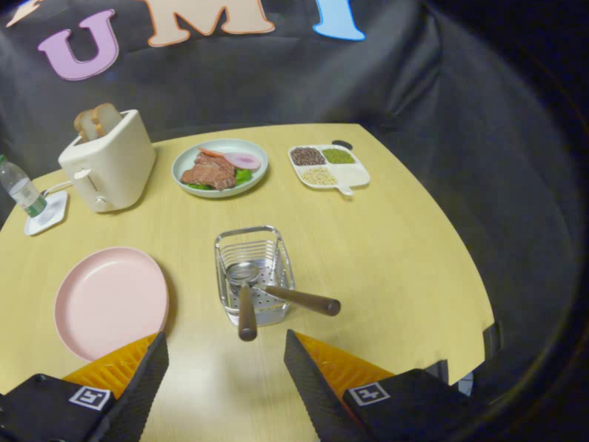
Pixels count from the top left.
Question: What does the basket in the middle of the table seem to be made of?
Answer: It seems to be made of shiny metal.

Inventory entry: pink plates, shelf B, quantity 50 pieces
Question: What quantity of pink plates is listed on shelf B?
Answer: The entry lists 50 pieces.

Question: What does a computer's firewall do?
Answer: It monitors network traffic and blocks connections that its rules don't allow.

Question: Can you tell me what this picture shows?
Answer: It shows a light wooden table with a toaster holding bread, a plate of food, a divided dish, an empty pink plate and a metal basket of utensils, with two gripper fingers in front.

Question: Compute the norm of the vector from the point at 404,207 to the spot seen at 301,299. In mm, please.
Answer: 408 mm

